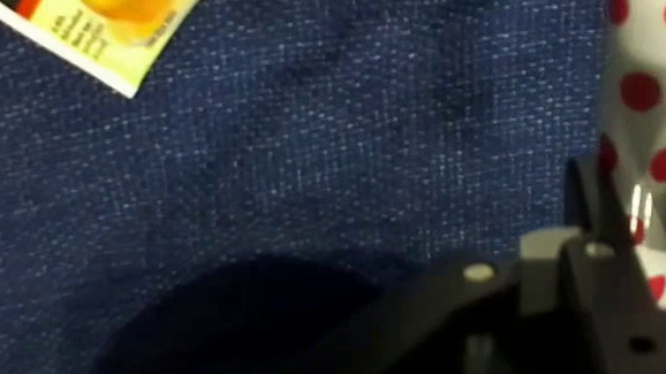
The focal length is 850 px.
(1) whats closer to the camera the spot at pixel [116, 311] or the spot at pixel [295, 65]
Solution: The spot at pixel [295, 65].
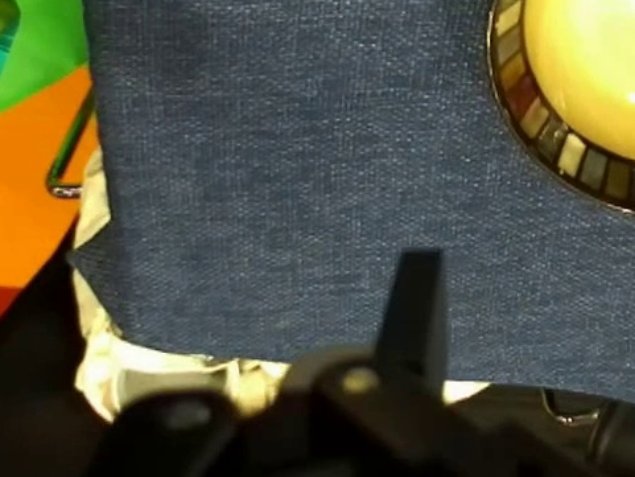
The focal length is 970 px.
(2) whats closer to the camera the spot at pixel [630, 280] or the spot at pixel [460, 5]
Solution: The spot at pixel [460, 5].
